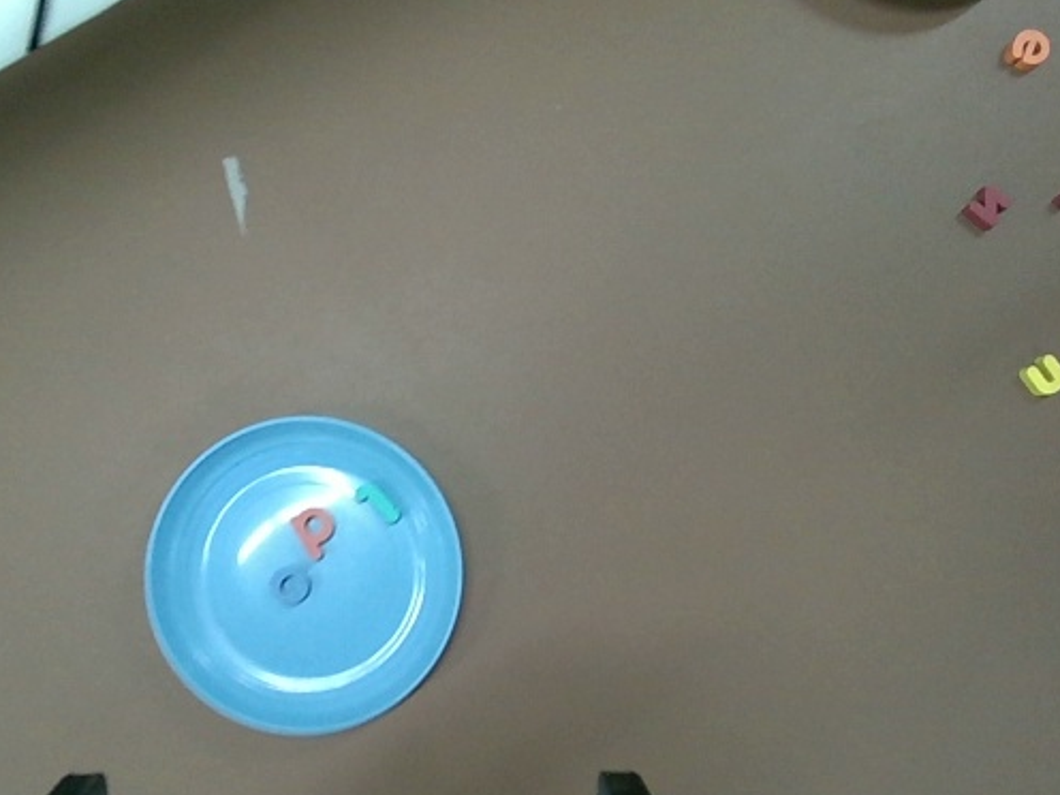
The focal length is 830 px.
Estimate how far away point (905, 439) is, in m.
0.556
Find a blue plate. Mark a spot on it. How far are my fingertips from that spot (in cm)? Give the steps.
Where the fingertips would meet: pixel (356, 790), depth ~ 16.4 cm
Blue plate: pixel (304, 558), depth ~ 53.6 cm
Ahead = object depth - fingertip depth = 53.6 - 16.4 = 37.2 cm
Right of the fingertips ~ -5.7 cm
Down from the fingertips ~ -1.0 cm
Distance = sqrt(ahead**2 + right**2 + down**2) = sqrt(37.2**2 + (-5.7)**2 + (-1.0)**2) = 37.6 cm
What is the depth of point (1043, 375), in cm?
55.9
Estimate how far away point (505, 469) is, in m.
0.549
